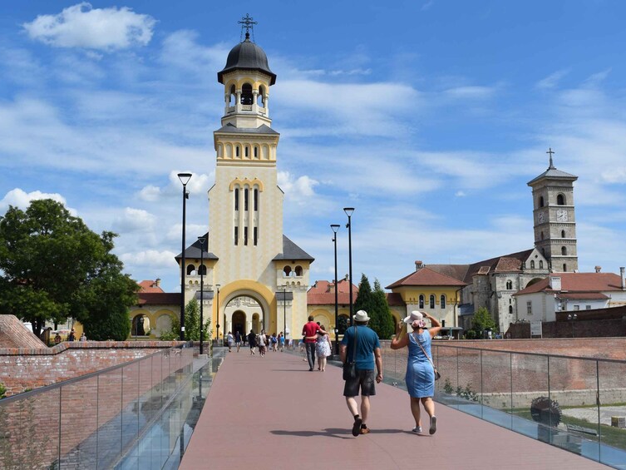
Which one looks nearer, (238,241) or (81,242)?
(81,242)

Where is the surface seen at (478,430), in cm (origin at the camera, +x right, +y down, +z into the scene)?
(243, 287, 1026)

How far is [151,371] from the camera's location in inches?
453

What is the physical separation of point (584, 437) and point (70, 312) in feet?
156

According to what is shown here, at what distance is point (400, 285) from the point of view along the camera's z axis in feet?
252

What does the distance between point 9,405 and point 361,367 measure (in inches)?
243

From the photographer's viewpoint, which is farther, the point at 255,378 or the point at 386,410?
the point at 255,378

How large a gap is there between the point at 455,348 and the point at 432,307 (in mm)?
62922

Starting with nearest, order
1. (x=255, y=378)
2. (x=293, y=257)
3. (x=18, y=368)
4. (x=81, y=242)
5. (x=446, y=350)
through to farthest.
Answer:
(x=446, y=350)
(x=255, y=378)
(x=18, y=368)
(x=81, y=242)
(x=293, y=257)

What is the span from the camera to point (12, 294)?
160 ft

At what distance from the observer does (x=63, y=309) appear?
49854 millimetres

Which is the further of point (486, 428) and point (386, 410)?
point (386, 410)

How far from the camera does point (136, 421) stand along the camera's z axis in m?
9.25

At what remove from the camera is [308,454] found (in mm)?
8416

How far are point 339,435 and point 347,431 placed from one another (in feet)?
1.25

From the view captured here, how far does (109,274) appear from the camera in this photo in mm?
53378

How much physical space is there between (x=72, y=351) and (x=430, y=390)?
2349cm

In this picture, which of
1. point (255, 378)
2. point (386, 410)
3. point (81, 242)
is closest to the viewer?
point (386, 410)

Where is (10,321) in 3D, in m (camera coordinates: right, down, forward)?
(-12.60, 3.60, 29.40)

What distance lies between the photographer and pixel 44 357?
27.8m

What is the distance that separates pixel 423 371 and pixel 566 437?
208 cm

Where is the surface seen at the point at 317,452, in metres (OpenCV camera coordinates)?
(0.06, 2.65, 8.51)

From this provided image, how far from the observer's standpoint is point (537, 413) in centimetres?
1061
